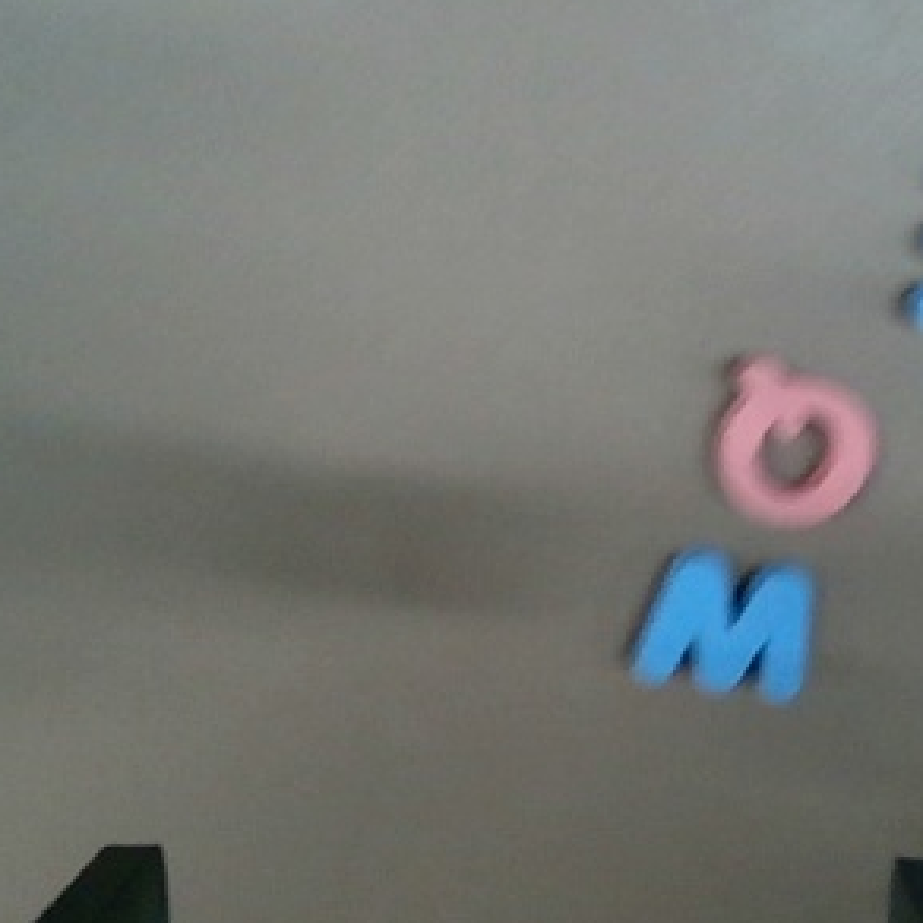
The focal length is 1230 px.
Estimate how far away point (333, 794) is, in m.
0.289
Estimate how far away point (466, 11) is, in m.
0.237
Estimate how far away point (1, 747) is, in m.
0.279
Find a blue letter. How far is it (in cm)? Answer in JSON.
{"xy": [700, 621], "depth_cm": 27.6}
